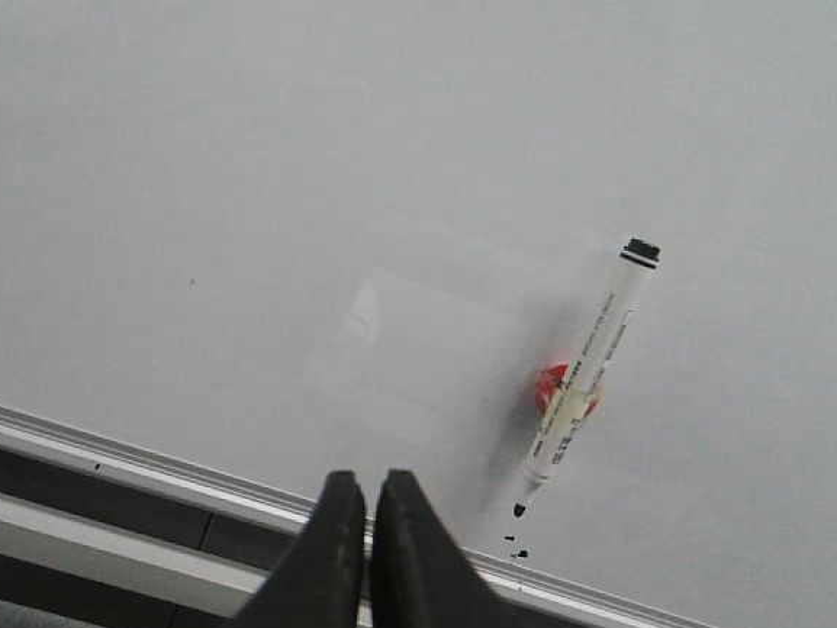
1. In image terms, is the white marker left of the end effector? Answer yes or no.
no
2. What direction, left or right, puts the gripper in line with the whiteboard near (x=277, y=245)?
left
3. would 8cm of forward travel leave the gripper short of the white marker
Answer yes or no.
yes
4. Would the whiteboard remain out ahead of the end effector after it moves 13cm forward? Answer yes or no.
yes
